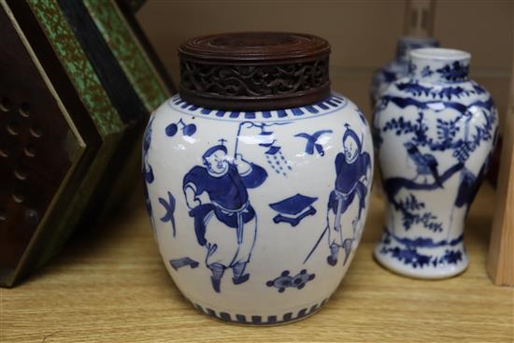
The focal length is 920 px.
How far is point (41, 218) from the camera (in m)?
0.69
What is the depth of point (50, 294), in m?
0.72
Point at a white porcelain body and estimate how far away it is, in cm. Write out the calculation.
Pixel: (432, 163)
Opposite edges: (419, 277), (443, 50)
Apparent span = sqrt((443 - 419)^2 + (277 - 50)^2) = 228 px
Real span ≈ 17.6 cm
Distance from the camera = focal length * real span / apparent span = 920 * 17.6 / 228 = 71.0 cm
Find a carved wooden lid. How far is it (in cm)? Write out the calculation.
Pixel: (253, 71)
Opposite edges: (180, 71), (326, 69)
Apparent span = sqrt((326 - 180)^2 + (71 - 69)^2) = 146 px
Real span ≈ 9.9 cm
Distance from the camera = focal length * real span / apparent span = 920 * 9.9 / 146 = 62.4 cm
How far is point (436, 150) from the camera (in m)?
0.70
